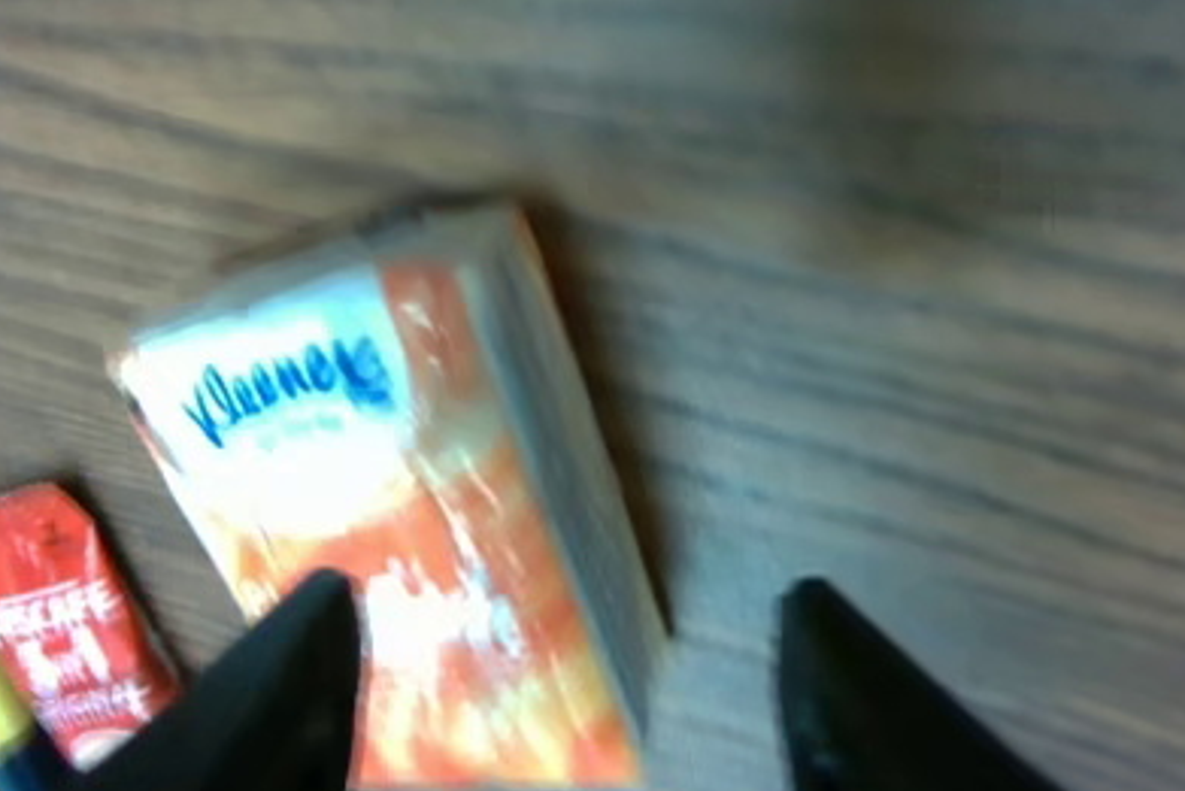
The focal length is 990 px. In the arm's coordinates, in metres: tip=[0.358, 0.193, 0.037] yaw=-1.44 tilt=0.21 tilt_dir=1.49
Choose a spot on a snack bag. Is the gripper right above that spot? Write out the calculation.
Snack bag: at (356, 392)
Where the gripper would land: (642, 403)
Offset right in the image ≈ -0.027 m
Offset up in the image ≈ 0.015 m
Image right, in the arm's axes = (cos(yaw), sin(yaw)) = (cos(-1.44), sin(-1.44)) = (0.130, -0.991)
Image up, in the arm's axes = (-sin(yaw), cos(yaw)) = (0.991, 0.130)
Move = offset right · image right + offset up · image up = -0.027 · (0.130, -0.991) + 0.015 · (0.991, 0.130) = (0.011, 0.029) m
Target = tip + move = (0.358, 0.193) + (0.011, 0.029) = (0.369, 0.222) m
Distance to move = √(0.011² + 0.029²) = 0.031 m
Lined up (within 0.02 m)? 0.031 ≥ 0.02, so no
